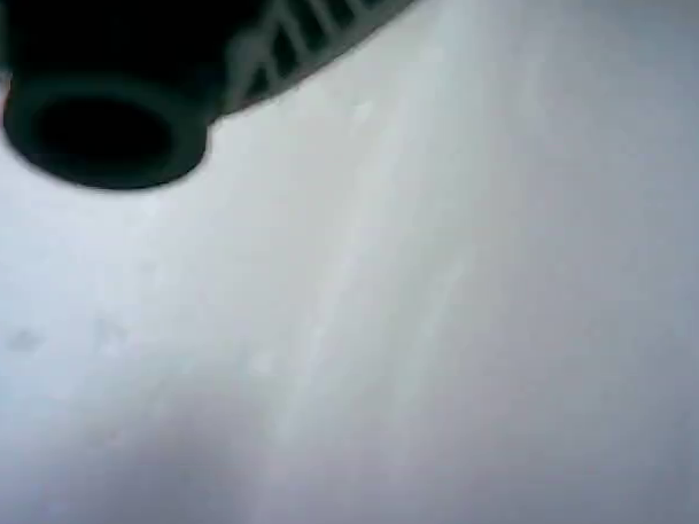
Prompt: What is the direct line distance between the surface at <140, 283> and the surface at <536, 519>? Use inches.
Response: 7.8

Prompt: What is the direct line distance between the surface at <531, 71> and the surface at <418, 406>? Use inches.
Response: 5.4

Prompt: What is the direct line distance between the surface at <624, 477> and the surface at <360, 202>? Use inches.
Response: 6.6

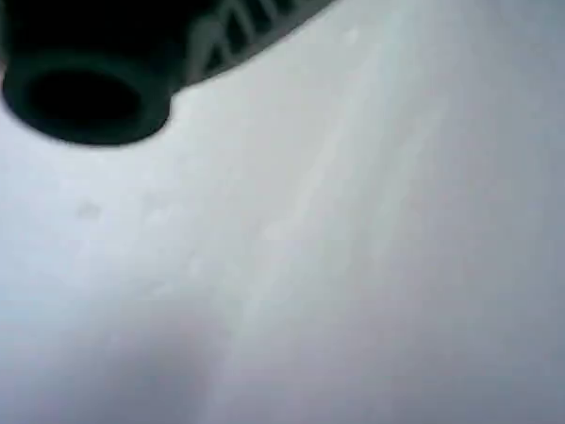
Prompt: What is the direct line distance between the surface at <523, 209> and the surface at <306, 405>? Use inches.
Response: 5.8

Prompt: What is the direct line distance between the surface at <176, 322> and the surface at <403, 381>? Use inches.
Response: 4.8

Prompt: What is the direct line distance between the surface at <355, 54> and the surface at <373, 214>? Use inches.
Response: 2.9

